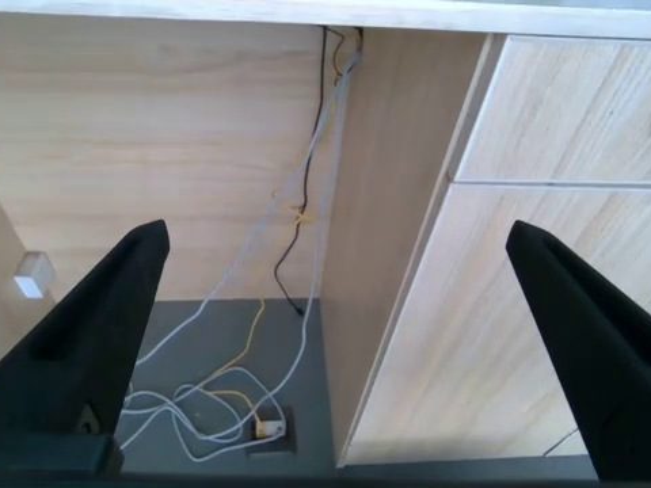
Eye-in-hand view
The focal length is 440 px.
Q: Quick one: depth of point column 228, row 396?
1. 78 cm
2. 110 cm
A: 2. 110 cm
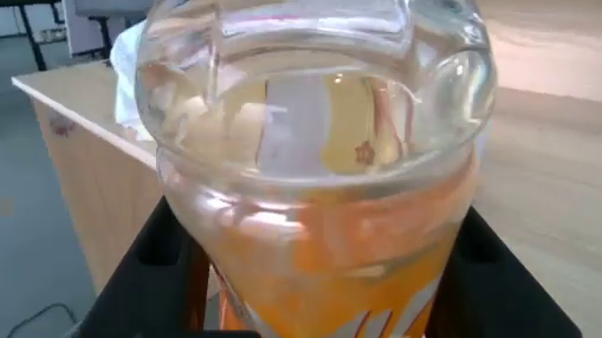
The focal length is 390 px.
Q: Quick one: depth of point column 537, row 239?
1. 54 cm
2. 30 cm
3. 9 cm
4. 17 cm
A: 2. 30 cm
